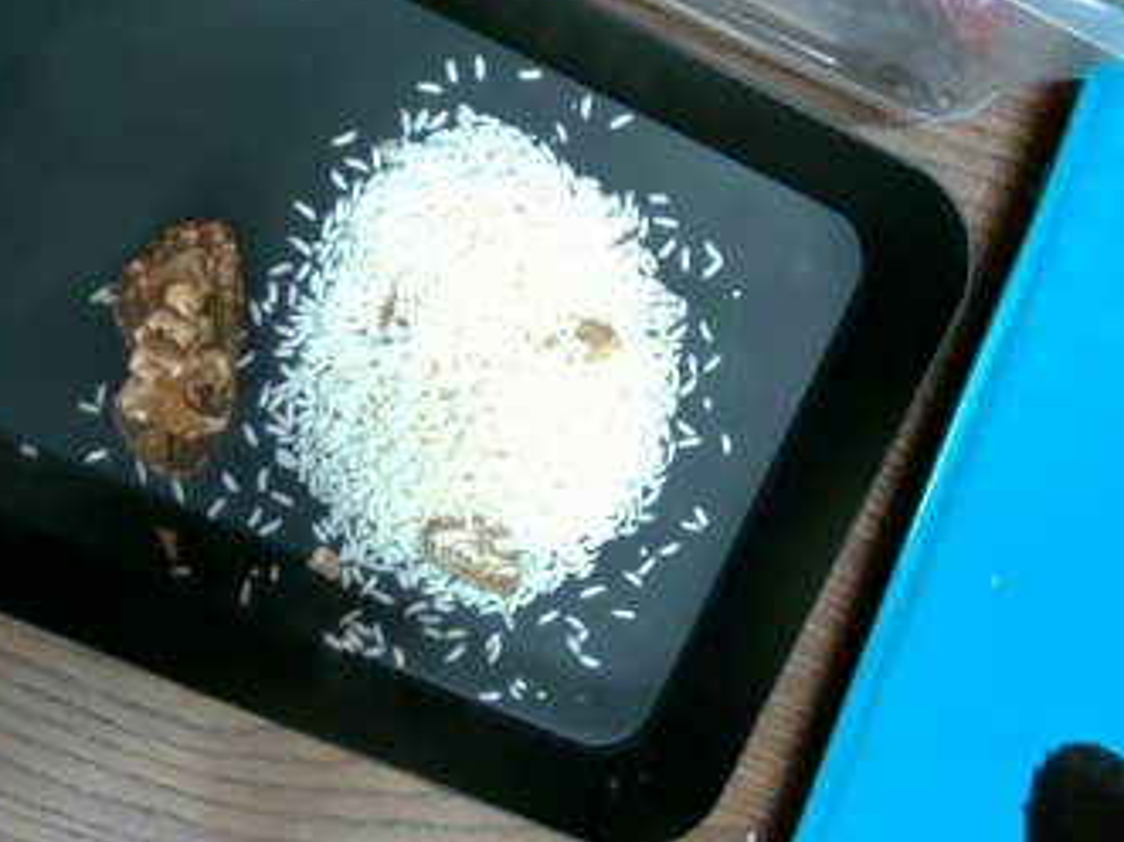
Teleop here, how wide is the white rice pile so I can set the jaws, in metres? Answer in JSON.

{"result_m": 0.111}

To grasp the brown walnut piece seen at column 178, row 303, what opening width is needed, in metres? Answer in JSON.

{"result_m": 0.026}

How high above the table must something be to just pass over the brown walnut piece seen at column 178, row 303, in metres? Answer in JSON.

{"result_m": 0.034}

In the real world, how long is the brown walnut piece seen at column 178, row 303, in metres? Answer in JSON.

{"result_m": 0.063}

